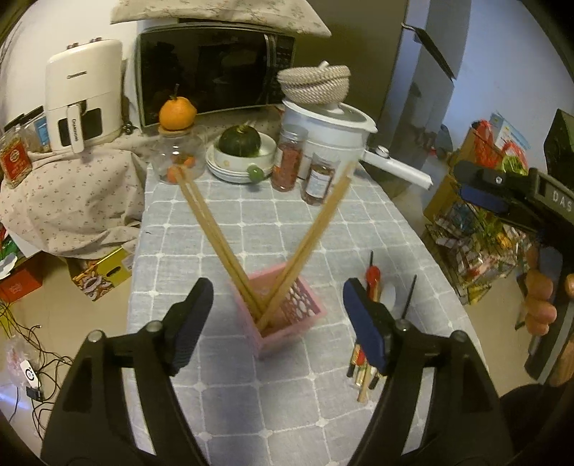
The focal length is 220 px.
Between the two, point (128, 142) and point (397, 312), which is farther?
point (128, 142)

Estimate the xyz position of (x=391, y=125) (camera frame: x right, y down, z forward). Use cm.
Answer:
(35.3, -30.9, 56.6)

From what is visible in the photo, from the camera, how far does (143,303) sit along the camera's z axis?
269mm

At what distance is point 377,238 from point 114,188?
647 millimetres

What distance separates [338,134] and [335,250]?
0.24 metres

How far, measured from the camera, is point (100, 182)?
1.327 feet

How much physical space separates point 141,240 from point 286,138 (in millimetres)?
340

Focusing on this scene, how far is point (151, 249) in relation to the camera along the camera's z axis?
0.34m

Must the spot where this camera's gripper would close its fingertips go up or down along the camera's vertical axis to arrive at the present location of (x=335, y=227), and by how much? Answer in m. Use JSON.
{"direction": "up", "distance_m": 0.030}

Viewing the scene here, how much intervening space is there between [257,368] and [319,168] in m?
0.36

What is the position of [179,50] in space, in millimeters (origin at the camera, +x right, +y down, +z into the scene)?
(-219, -394, 341)

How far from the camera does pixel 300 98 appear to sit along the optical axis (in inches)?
16.98

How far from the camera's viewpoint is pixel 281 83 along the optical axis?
431 mm

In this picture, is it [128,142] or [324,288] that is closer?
[324,288]

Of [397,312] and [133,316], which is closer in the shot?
[133,316]

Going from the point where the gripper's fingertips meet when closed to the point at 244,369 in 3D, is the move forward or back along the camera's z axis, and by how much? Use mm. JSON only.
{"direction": "forward", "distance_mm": 104}

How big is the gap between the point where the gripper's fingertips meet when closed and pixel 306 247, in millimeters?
101

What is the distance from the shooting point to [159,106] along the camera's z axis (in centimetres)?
41.0

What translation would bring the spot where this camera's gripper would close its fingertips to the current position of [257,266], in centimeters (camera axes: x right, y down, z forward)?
(-3.2, 3.1, 22.1)

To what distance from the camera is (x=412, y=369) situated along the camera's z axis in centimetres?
4.8

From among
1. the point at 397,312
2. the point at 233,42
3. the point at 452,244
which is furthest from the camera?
the point at 452,244

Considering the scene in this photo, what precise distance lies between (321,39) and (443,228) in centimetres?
79.4

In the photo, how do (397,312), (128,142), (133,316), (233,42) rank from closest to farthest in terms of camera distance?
1. (133,316)
2. (397,312)
3. (233,42)
4. (128,142)

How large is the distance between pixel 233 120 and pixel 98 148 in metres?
0.39

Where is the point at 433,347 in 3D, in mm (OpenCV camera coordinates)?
(58, 45, 57)

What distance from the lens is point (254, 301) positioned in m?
0.24

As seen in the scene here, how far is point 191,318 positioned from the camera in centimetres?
8.0
